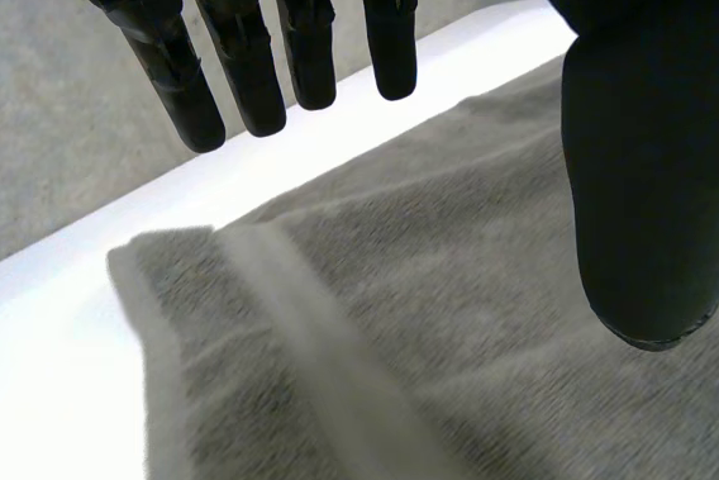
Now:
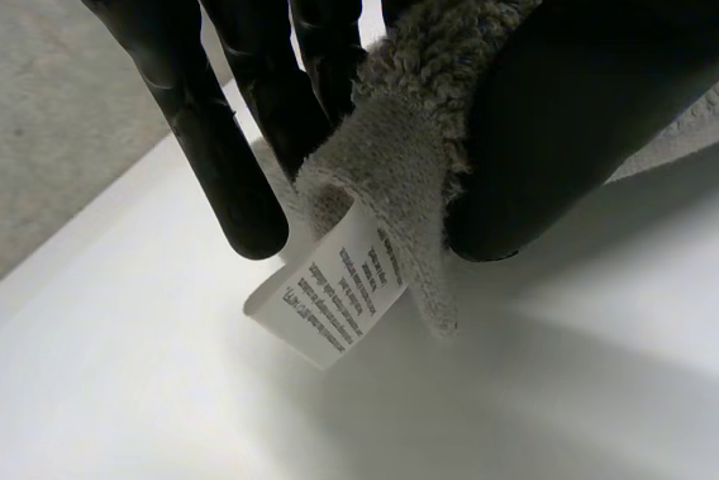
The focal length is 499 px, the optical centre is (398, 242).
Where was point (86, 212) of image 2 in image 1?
[12, 261]
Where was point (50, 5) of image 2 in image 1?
[32, 60]
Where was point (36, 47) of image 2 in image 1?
[6, 95]
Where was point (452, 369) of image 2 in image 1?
out of view
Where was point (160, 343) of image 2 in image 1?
[9, 466]
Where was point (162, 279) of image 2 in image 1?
[46, 380]
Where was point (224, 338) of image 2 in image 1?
out of view
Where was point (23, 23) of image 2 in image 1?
[0, 71]
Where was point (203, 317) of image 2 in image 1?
[63, 446]
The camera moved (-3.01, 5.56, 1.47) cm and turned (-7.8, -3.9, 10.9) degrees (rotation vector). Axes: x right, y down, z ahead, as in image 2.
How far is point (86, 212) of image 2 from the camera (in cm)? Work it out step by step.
In image 1: (12, 261)
Lens distortion: small
With the camera's turn undone = (12, 261) rotated by (7.8, 3.9, -10.9) degrees = (69, 260)
Parallax in y = 260 - 212 = 48 px
Pixels from centre = 260 - 242 = 18 px
Depth = (focal length × move down - pixels from centre × move ahead) / parallax = (499 × 5.56 - 18 × 1.47) / 48 = (2774.44 - 26.46) / 48 = 2747.98 / 48 = 57.2 cm
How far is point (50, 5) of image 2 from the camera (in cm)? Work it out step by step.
In image 1: (32, 60)
Lens distortion: small
With the camera's turn undone = (32, 60) rotated by (7.8, 3.9, -10.9) degrees = (32, 62)
Parallax in y = 62 - 5 = 57 px
Pixels from centre = 62 - 242 = -180 px
Depth = (focal length × move down - pixels from centre × move ahead) / parallax = (499 × 5.56 - (-180) × 1.47) / 57 = (2774.44 - (-264.6)) / 57 = 3039.04 / 57 = 53.3 cm
